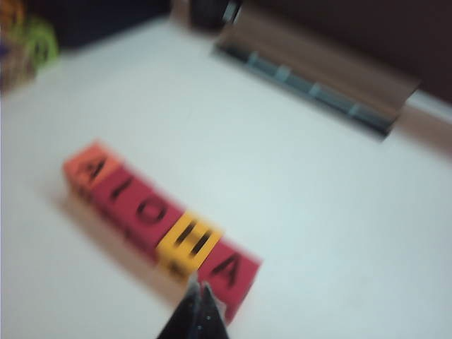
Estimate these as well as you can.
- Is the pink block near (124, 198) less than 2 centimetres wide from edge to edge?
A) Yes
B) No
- B) No
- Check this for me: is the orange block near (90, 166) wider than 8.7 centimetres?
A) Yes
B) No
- B) No
